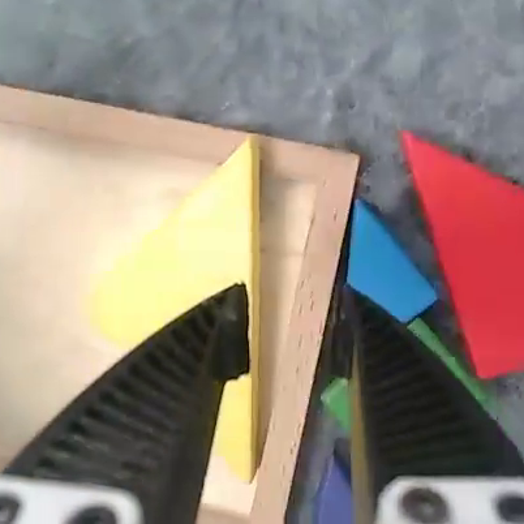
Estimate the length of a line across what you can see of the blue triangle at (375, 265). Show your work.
True size ~ 2.8 cm
Opposite edges: (350, 233), (414, 316)
Size in the image = sqrt((414 - 350)**2 + (316 - 233)**2) = 105 px
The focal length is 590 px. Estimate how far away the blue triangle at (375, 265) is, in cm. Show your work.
Depth = focal length * true size / size in the image = 590 * 2.8 / 105 = 15.7 cm
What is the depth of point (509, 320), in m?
0.152
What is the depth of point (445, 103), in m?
0.156
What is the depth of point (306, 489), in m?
0.172
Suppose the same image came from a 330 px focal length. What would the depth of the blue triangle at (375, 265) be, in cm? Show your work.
Depth = focal length * true size / size in the image = 330 * 2.8 / 105 = 8.8 cm
